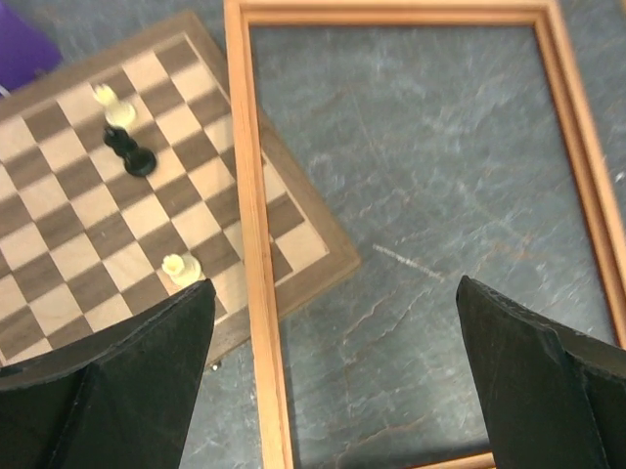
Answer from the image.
sideways move needed to align with the thin board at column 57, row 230? Report lengths in cm. Use signs: + is right. -22.5
In the direction the fingers point, how far is the thin board ahead of the jaws? Report lengths in cm. 13.7
